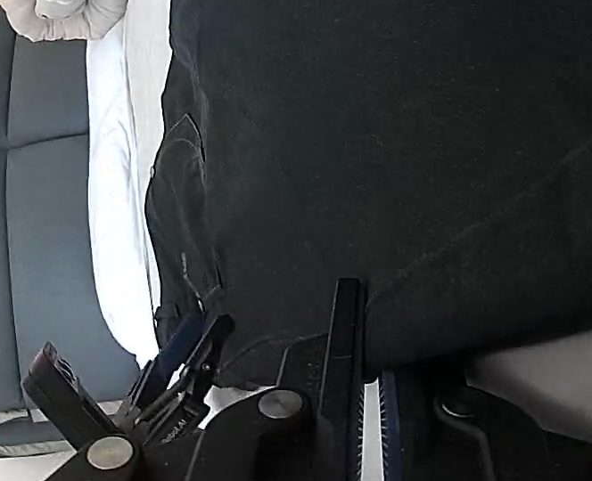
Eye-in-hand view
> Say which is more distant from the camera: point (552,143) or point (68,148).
point (68,148)
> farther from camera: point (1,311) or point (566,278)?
point (1,311)
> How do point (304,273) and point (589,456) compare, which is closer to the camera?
point (589,456)
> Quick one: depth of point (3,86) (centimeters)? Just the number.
155.0
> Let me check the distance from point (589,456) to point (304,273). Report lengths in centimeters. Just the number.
11.6
